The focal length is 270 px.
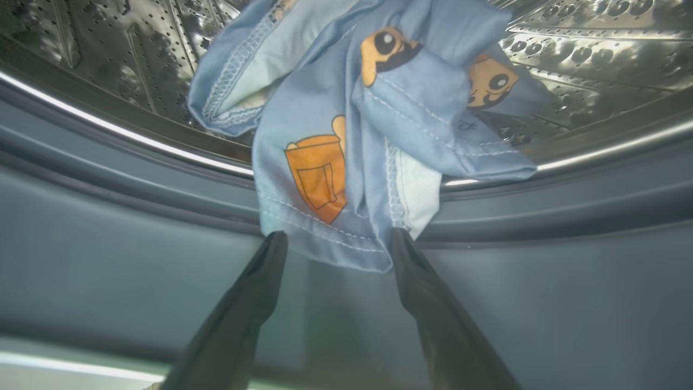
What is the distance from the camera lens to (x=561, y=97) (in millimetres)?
203

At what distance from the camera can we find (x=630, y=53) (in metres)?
0.171

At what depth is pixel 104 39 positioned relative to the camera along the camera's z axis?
0.183 m

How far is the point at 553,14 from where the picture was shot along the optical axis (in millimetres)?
221

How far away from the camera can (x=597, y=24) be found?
7.59 inches

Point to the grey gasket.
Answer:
(109, 217)

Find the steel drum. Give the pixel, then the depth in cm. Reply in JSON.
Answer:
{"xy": [585, 59], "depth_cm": 19.5}

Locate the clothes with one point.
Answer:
[373, 134]

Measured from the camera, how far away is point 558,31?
0.215 meters
